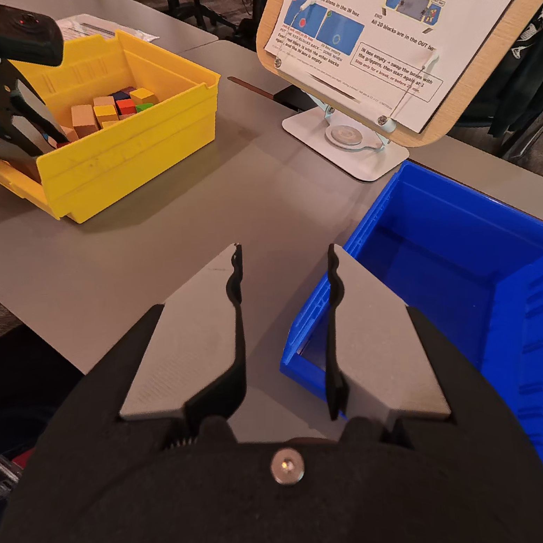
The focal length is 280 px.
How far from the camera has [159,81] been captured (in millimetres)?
494

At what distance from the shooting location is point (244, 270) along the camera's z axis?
1.177 ft

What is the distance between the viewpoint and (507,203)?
0.493 meters

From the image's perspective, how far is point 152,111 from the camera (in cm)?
36.3

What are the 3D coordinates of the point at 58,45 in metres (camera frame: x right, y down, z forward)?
(-0.198, -0.211, 0.277)

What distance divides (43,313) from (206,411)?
12.76 inches

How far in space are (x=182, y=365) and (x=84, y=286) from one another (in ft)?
1.026

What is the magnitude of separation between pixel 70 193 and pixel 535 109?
1.855 meters

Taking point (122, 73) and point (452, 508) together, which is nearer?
point (452, 508)

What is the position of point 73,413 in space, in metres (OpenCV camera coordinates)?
(-0.043, 0.031, 0.064)

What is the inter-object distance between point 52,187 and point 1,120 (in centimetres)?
7.9

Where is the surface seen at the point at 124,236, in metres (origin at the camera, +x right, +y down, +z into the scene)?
(-0.186, -0.044, 0.370)

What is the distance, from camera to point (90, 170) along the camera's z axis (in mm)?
340

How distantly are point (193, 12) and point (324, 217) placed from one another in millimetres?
3281

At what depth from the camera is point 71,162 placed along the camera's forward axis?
31.4 centimetres

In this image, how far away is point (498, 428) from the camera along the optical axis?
5.7 cm

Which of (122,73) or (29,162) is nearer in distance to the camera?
(29,162)

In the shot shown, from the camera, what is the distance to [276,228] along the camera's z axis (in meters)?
0.404

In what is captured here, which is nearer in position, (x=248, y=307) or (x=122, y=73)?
(x=248, y=307)

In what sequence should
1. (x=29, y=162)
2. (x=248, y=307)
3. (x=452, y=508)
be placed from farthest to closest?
(x=29, y=162)
(x=248, y=307)
(x=452, y=508)

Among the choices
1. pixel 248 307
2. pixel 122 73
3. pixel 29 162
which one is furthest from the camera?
pixel 122 73

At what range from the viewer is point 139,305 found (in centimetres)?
32.0

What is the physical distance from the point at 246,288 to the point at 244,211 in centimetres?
13.1
